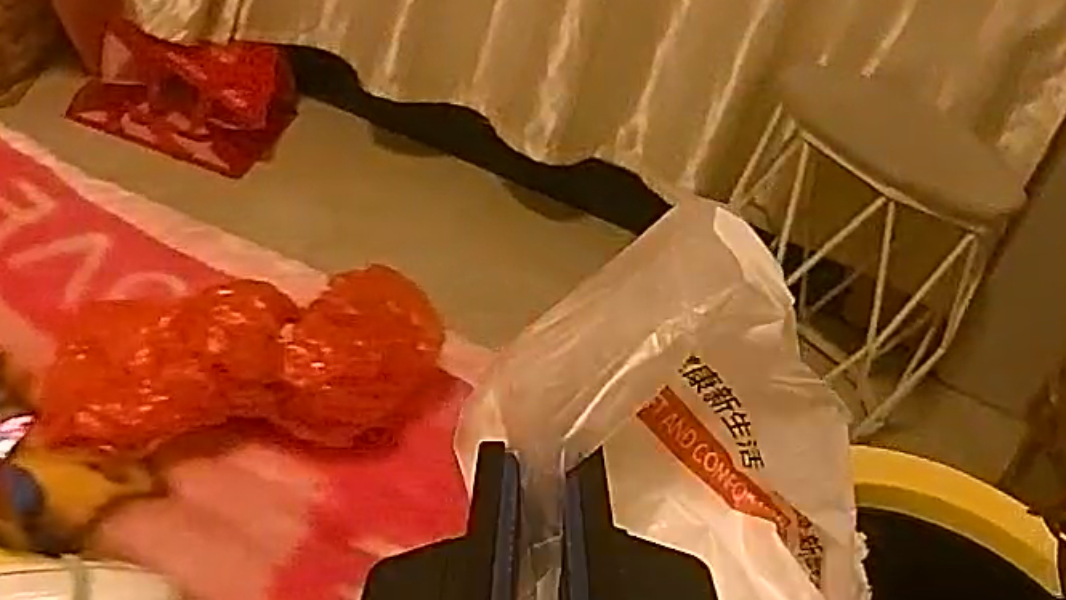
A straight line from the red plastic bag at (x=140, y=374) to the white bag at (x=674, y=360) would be 0.253 metres long.
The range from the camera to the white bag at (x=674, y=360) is 0.131 metres.
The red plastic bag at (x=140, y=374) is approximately 0.051 metres in width.
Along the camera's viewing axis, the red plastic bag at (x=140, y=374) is 0.328 metres out.
